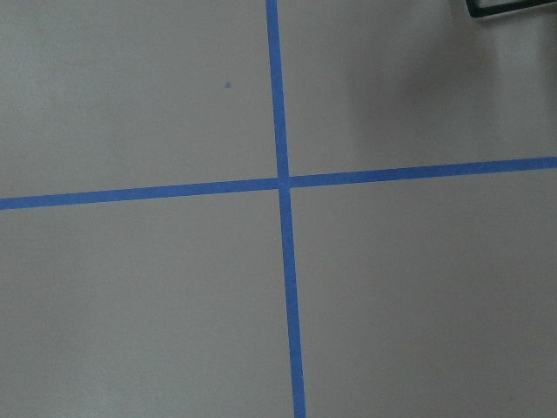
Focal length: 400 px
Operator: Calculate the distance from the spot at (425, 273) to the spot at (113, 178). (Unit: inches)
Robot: About 11.4 inches
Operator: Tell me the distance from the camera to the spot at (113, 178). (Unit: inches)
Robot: About 14.5 inches
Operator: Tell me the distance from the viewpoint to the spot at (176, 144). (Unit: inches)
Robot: About 14.4 inches
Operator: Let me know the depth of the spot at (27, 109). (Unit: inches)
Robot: About 14.8 inches
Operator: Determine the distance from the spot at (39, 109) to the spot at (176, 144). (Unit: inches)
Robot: About 5.3 inches
